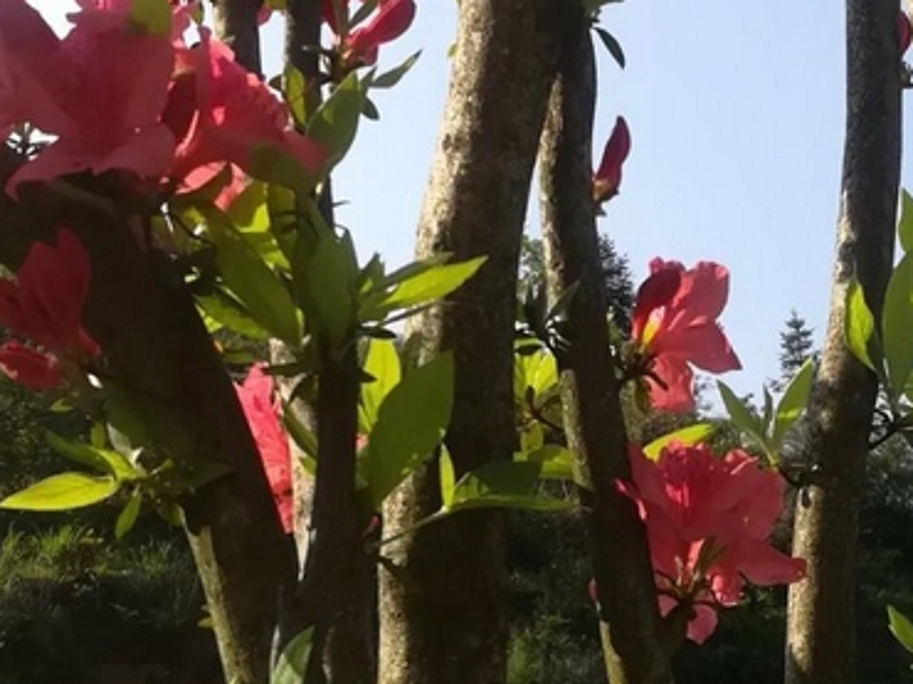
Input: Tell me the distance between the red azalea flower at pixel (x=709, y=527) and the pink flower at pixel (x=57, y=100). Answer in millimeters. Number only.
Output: 246
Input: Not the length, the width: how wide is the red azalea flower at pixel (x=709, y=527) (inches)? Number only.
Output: 2.0
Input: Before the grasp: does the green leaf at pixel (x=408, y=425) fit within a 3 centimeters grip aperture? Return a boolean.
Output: True
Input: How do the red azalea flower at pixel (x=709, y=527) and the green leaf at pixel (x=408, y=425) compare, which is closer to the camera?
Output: green leaf
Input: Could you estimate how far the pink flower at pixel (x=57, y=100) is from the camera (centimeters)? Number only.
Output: 60.0
